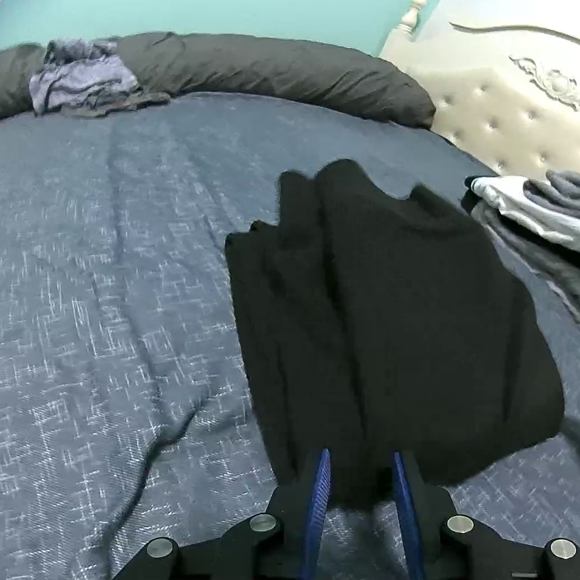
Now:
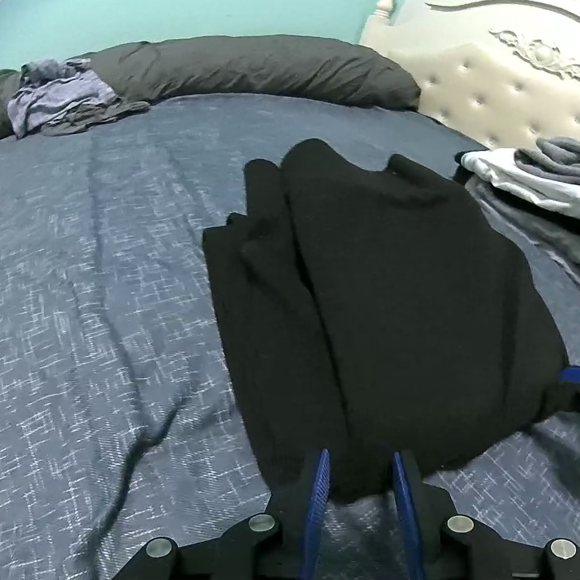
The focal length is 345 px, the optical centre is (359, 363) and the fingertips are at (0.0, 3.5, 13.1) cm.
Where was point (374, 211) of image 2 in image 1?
[399, 236]
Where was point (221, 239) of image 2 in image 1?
[248, 246]
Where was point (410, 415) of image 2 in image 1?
[422, 433]
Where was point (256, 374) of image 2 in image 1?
[276, 382]
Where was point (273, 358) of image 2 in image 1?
[294, 369]
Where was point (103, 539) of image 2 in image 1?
[117, 533]
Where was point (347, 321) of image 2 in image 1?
[369, 342]
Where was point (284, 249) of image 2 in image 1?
[312, 263]
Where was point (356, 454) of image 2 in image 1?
[369, 462]
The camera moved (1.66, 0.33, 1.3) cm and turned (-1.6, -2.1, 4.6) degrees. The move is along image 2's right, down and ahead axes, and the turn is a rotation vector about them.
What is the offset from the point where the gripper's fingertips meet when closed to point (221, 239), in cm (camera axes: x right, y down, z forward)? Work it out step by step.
Match in image 1: (248, 246)
Lens distortion: too large to triangulate
Depth: about 22.8 cm
Right of the camera: about -10.1 cm
Down from the camera: about -9.2 cm
From the fingertips = (right, down, depth) - fingertips = (-10.1, -9.2, 22.8) - (0.0, 3.5, 13.1) = (-10.1, -12.7, 9.7) cm
Between the fingers? no
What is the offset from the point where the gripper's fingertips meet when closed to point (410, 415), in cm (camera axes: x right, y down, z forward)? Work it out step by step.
Match in image 1: (422, 433)
Lens distortion: small
Corrected for the turn = (422, 433) rotated by (1.6, 2.1, -4.6) degrees = (440, 418)
Shift in x = 440 - 410 = 30 px
Pixels from centre = 440 - 359 = 81 px
Depth = (focal length * move right - pixels from centre * move ahead) / shift = (345 * 1.66 - 81 * 1.3) / 30 = (572.7 - 105.3) / 30 = 467.4 / 30 = 15.6 cm
Right of the camera = (x - centre x) * depth / focal length = (410 - 359) * 15.6 / 345 = 2.3 cm
Down from the camera = (y - centre y) * depth / focal length = (415 - 363) * 15.6 / 345 = 2.4 cm
From the fingertips = (right, down, depth) - fingertips = (2.3, 2.4, 15.6) - (0.0, 3.5, 13.1) = (2.3, -1.1, 2.5) cm
Between the fingers? no
